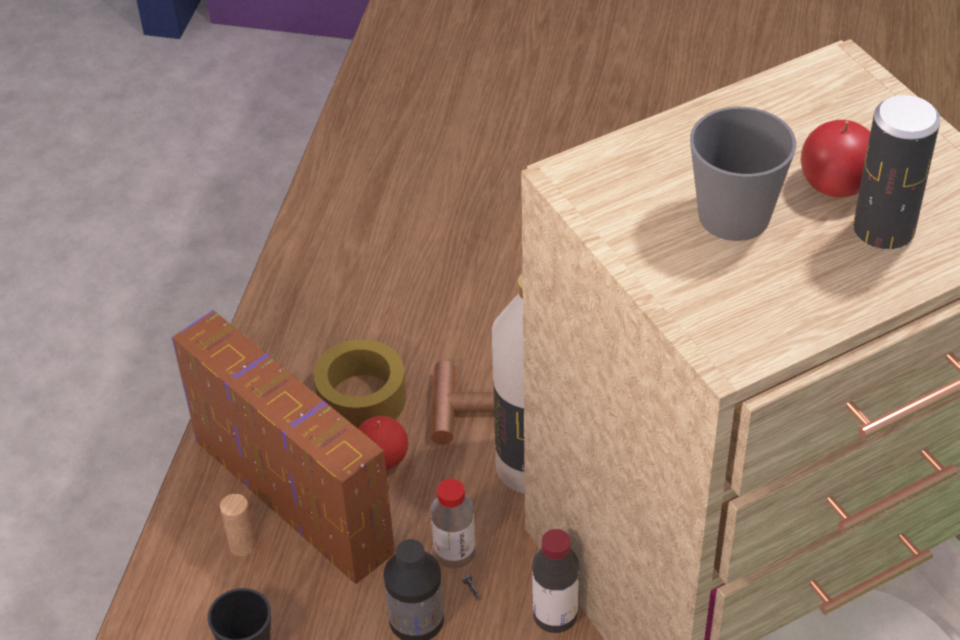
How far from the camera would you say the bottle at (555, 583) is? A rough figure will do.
1.8 meters
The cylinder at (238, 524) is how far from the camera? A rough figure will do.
1.9 meters
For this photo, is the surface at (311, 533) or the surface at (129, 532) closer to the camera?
the surface at (311, 533)
